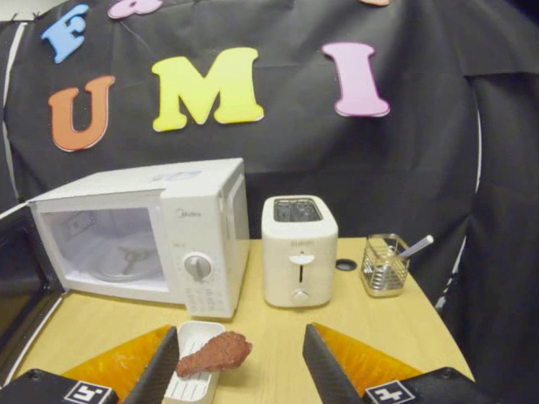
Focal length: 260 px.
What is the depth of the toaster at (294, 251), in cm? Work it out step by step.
Physical size ≈ 12.1 cm
Endpoints: (262, 251), (336, 251)
Size in the image = 336 - 262 = 74 px
Depth = focal length × physical size / size in the image = 260 × 12.1 / 74 = 42.5 cm
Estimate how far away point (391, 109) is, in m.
0.58
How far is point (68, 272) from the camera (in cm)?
51.6
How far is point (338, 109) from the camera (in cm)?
62.7
